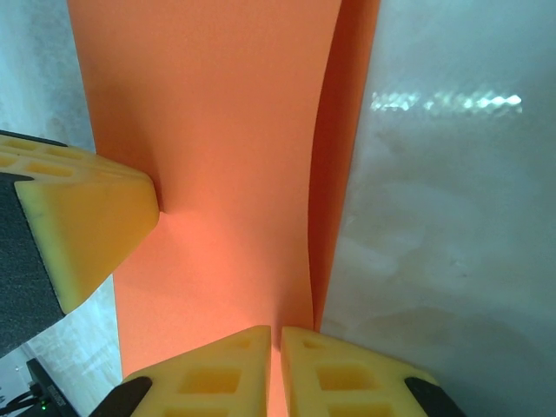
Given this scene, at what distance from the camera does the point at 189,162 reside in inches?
3.73

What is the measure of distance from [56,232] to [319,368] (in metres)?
0.060

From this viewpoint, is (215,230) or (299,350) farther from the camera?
(215,230)

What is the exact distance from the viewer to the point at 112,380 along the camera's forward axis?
223 millimetres

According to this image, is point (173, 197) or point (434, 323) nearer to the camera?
point (434, 323)

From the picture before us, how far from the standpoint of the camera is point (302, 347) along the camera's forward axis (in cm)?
7.5

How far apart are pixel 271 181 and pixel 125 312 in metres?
0.121

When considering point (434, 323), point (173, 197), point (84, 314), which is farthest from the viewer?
point (84, 314)

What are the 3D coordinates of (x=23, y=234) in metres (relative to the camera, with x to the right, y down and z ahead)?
(-0.049, 0.004, 0.065)

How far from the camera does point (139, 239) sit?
0.098 metres

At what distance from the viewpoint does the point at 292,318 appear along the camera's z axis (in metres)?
0.087

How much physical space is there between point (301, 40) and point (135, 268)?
10.9 centimetres

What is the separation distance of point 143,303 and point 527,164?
0.456 feet

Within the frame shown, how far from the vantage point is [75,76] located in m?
0.126

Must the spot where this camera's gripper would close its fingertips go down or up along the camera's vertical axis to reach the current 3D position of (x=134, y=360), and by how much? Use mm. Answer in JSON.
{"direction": "down", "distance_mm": 41}

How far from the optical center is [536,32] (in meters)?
0.043

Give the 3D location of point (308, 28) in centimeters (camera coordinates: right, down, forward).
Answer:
(0.6, -3.3, 6.2)

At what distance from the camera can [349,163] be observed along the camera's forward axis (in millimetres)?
65

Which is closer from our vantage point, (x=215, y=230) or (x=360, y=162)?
(x=360, y=162)

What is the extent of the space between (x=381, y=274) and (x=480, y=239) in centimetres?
2.0

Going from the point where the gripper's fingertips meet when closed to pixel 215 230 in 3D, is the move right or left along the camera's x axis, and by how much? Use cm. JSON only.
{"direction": "left", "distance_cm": 1.8}

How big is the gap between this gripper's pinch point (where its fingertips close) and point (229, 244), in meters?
0.030

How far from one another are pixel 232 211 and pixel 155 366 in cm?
4.0

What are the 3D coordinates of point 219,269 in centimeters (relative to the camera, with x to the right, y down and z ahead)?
(-1.7, 1.7, 10.0)

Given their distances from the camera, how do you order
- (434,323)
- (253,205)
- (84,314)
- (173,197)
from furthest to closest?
(84,314) > (173,197) > (253,205) > (434,323)

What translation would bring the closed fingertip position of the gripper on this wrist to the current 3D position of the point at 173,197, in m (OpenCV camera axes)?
(-0.033, -0.040, 0.011)

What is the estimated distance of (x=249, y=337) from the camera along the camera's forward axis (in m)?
0.081
